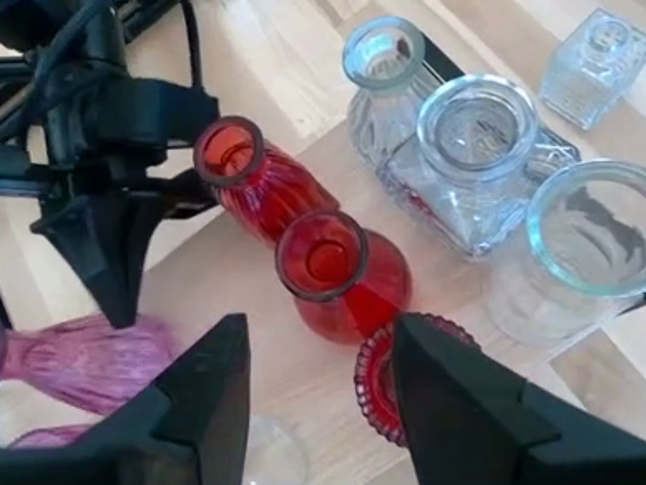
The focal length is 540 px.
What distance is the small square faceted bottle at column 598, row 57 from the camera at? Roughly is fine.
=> 43cm.
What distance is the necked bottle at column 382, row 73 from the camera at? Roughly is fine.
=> 25cm.
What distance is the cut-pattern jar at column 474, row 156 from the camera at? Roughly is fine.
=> 23cm.
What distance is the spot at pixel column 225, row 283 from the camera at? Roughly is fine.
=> 37cm.
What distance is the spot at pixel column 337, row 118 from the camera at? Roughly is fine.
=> 54cm.
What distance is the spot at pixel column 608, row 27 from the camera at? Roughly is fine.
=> 42cm.
